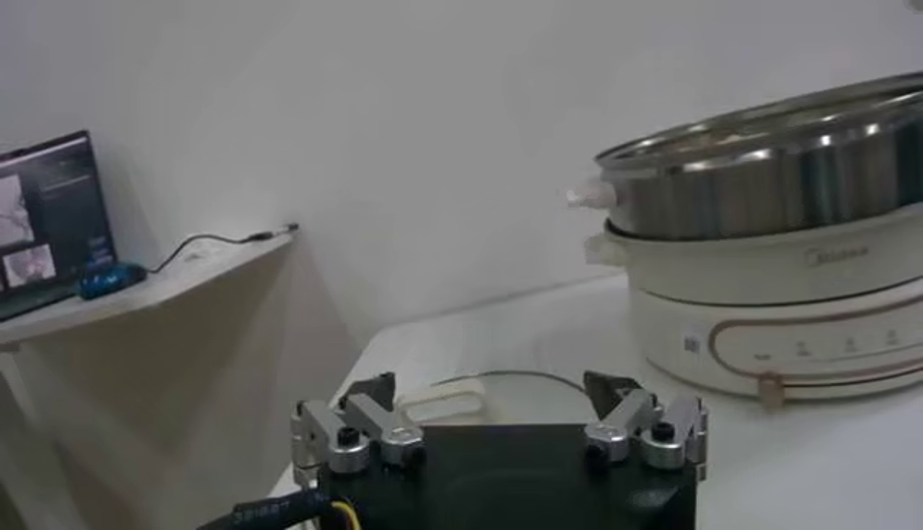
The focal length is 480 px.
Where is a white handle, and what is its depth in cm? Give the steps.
Pixel: (594, 193)
Opposite edges: (567, 192), (615, 192)
Apparent size = 615 - 567 = 48 px
Physical size ≈ 4.8 cm
Distance = focal length · physical size / apparent size = 480 · 4.8 / 48 = 48.0 cm
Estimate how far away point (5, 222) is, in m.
0.823
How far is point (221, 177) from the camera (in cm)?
81.6
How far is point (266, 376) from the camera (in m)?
0.907
